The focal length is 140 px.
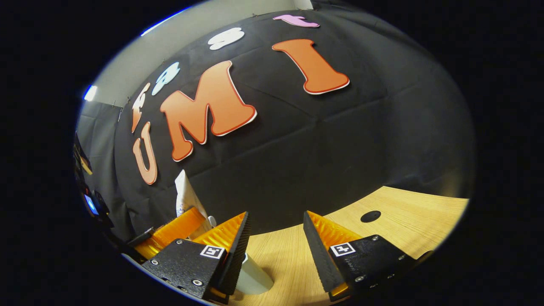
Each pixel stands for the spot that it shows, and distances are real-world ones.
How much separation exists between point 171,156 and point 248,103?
378 millimetres

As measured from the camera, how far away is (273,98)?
0.36 meters

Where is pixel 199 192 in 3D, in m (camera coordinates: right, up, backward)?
(-0.270, -0.149, -0.433)

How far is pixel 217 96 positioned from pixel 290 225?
537 millimetres

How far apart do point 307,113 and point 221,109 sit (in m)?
0.26

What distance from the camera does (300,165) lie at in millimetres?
373

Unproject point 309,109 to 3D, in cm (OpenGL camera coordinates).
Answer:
(10.3, 14.9, -34.9)

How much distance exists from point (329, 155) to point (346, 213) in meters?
0.20

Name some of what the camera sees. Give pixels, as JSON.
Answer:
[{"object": "cup", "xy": [254, 280]}, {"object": "counter", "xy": [407, 221]}]

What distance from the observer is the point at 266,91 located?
1.179 ft

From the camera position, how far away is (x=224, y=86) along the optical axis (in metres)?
0.37

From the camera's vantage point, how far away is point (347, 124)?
0.34 m

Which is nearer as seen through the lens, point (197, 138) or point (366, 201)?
point (366, 201)

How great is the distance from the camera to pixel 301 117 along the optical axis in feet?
1.17

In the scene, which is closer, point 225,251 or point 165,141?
point 225,251

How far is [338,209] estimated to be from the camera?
1.213ft

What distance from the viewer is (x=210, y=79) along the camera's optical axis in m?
0.38

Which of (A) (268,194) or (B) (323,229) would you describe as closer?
(B) (323,229)
